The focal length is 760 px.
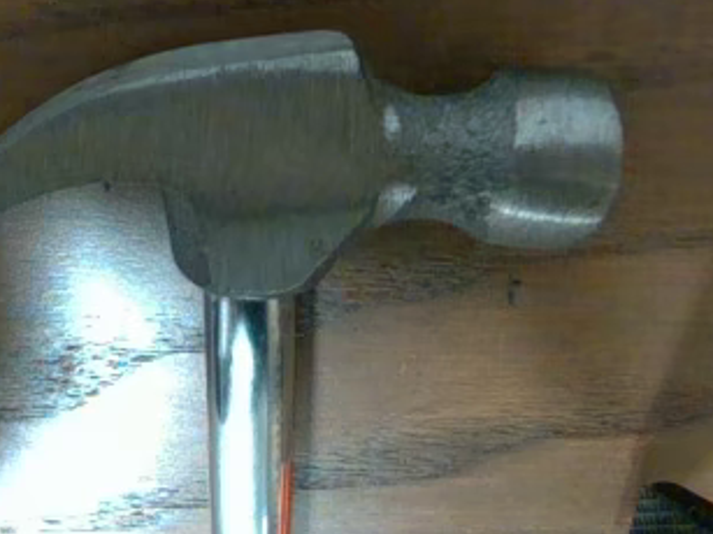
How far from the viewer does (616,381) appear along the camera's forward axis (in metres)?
0.10

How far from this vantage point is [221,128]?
2.47 inches

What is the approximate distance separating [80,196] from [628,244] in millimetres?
60

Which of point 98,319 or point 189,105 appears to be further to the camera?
point 98,319

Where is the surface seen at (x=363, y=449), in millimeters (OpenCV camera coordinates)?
(1, 23, 97)

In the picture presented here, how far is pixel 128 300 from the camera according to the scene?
84 millimetres

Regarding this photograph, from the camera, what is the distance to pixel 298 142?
2.47 inches

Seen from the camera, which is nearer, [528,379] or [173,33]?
[173,33]

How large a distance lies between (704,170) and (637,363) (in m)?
0.02

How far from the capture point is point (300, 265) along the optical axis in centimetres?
6.7

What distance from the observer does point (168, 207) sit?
0.219 feet

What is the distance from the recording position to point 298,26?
7.3 centimetres

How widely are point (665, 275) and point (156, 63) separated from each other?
60mm

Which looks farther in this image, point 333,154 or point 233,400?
point 233,400

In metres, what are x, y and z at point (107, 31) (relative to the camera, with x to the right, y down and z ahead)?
(-0.024, -0.023, 0.071)

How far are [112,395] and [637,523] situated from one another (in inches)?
2.68

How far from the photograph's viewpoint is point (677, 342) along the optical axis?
9.4 centimetres

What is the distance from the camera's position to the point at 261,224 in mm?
65

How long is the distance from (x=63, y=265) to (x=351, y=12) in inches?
1.63

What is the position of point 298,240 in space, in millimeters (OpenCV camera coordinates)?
(-5, -2, 66)
